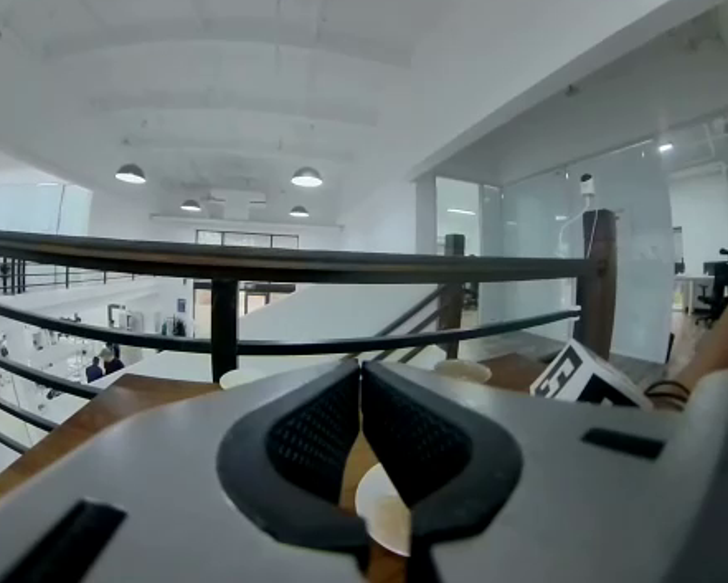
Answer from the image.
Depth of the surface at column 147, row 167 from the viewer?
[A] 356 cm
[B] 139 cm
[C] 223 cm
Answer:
A
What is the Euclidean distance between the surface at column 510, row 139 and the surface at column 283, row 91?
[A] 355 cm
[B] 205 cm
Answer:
A
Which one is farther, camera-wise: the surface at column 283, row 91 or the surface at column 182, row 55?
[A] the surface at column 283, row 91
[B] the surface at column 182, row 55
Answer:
A
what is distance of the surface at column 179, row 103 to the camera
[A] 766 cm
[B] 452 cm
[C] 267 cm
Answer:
C
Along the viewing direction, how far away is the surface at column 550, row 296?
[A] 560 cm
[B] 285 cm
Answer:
B
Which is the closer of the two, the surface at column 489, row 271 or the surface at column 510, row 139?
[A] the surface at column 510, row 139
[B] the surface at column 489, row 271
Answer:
B
